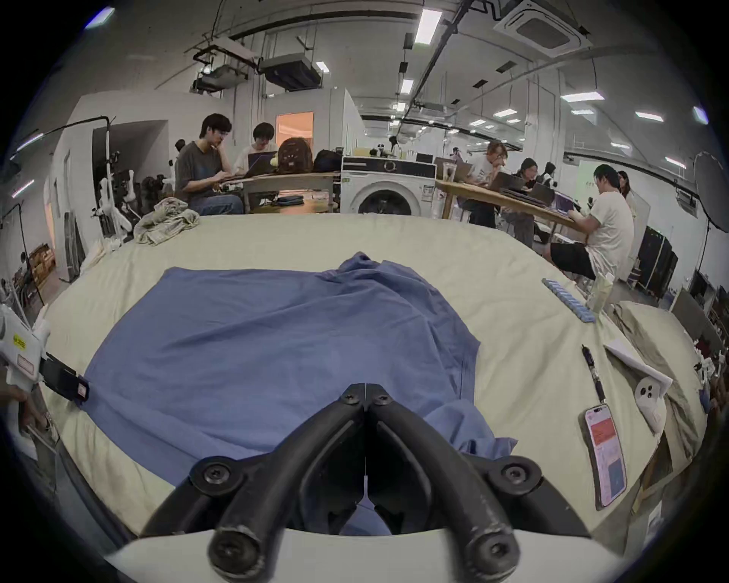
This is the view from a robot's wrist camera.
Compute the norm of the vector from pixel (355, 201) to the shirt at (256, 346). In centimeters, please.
Around 122.7 centimeters, point to point.
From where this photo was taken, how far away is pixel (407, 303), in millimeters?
328 millimeters.
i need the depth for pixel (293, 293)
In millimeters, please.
Depth: 357 millimeters.
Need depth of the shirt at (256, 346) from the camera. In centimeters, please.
The depth is 25.9 centimeters.
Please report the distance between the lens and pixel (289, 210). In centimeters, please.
It's 162.7 centimeters away.
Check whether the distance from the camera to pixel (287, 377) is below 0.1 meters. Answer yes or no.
no
